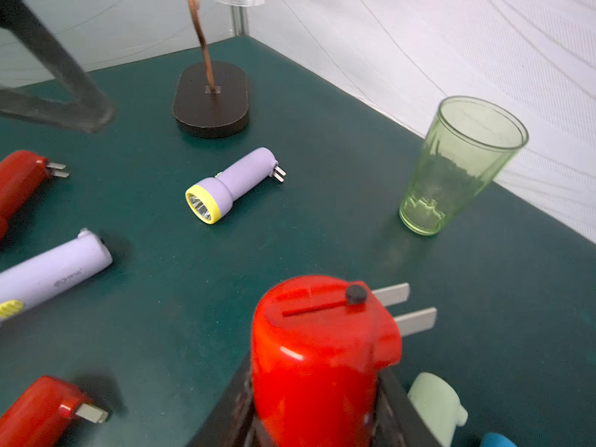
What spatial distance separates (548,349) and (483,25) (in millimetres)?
391

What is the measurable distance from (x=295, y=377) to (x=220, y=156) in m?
0.372

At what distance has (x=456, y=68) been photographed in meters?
0.384

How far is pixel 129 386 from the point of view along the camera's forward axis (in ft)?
0.704

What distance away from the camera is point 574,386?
0.794ft

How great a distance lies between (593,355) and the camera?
26.2cm

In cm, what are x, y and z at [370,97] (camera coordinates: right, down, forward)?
(15.0, -24.3, 50.8)

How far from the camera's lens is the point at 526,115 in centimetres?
35.4

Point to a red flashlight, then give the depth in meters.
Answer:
[322,348], 0.064 meters

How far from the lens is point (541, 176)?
1.223ft

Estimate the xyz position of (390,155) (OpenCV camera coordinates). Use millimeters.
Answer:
(164, -111, 433)

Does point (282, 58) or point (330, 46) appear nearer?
point (330, 46)

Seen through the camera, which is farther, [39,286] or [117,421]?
[39,286]

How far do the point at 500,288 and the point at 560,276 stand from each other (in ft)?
0.333

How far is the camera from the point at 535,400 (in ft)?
0.761

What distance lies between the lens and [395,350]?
0.074 metres

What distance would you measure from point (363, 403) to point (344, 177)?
1.125ft

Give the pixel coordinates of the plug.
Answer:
[415, 323]

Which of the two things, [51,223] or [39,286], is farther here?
[51,223]
